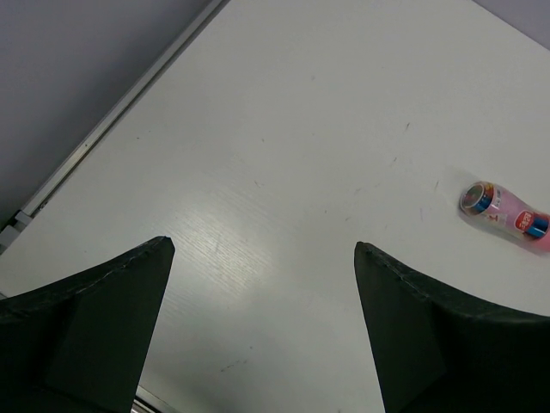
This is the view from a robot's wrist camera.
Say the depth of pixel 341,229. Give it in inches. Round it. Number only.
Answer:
16
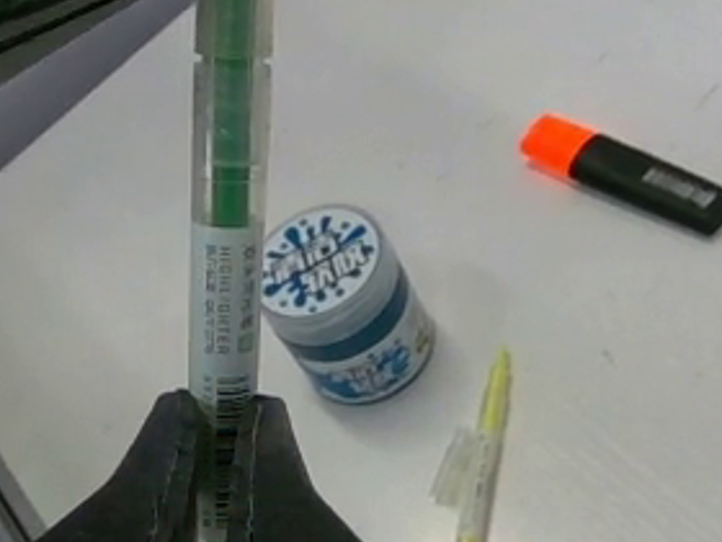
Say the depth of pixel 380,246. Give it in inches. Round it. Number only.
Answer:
17
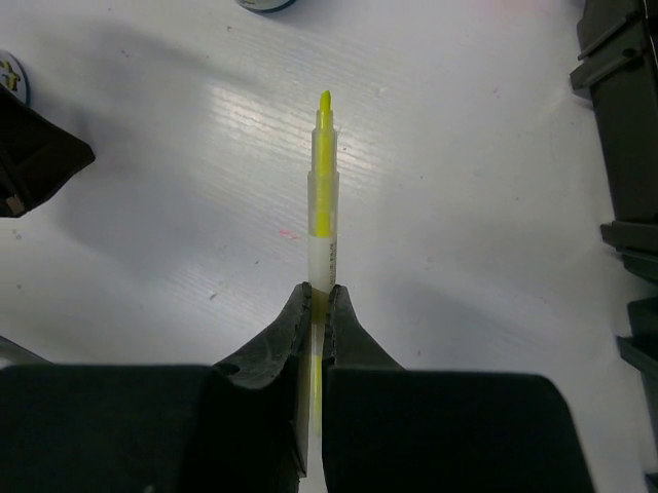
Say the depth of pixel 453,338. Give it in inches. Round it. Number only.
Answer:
10
